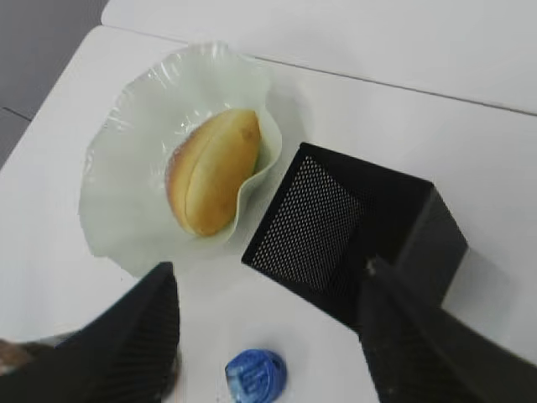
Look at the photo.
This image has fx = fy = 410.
- Using clock directions with 12 straight ahead, is the pale green plate at (127,193) nearer 3 o'clock or 9 o'clock for someone behind the camera facing the same way?
- 9 o'clock
- For the pale green plate at (127,193) to come early in a sideways sweep across the picture, which side should the sweep start on, left or right?
- Left
